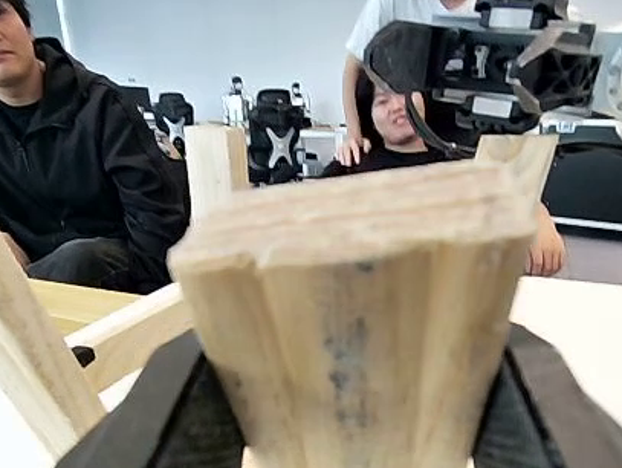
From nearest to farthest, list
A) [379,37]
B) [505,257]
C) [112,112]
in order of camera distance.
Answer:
[505,257] < [379,37] < [112,112]

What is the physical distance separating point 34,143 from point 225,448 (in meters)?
1.147

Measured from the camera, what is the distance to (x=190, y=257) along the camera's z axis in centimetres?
6.4

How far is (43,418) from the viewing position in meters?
0.199

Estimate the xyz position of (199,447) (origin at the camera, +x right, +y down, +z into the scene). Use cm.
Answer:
(-1.6, 3.1, 6.6)

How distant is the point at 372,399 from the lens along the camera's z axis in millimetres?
68

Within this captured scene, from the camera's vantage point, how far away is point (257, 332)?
0.215 feet

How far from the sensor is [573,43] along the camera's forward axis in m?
0.207

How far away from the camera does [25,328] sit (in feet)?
0.573

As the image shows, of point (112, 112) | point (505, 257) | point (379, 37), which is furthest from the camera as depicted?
point (112, 112)

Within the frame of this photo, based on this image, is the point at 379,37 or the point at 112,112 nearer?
the point at 379,37

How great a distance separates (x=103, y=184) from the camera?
106.6 cm

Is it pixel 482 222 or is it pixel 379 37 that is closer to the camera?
pixel 482 222

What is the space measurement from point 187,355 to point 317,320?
0.024 meters

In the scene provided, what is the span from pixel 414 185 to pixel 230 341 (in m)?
0.035

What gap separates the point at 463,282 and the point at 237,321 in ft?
0.104

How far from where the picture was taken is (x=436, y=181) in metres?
0.068

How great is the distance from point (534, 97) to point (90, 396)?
22.9 cm

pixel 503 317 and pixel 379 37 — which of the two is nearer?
pixel 503 317

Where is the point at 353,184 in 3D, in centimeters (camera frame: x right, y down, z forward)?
(0.6, -0.7, 6.9)

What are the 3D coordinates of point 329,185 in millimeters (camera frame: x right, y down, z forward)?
(3, -7, 70)

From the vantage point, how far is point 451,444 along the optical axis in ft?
0.237
